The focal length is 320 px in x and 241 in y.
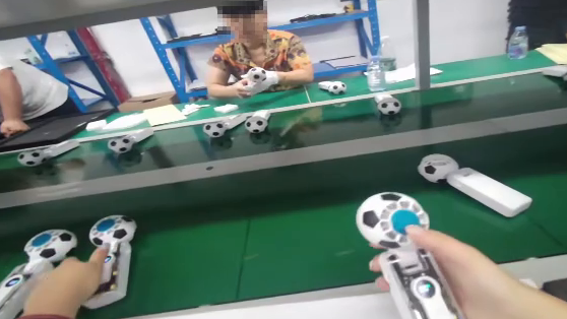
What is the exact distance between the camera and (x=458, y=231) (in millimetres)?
465

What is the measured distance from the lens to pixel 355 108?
1408 millimetres

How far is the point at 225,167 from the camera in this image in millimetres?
769

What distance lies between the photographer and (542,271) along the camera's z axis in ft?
1.191

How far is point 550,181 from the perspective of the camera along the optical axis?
1.725 ft

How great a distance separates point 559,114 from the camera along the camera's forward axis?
0.688 m

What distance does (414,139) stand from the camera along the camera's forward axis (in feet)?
2.373
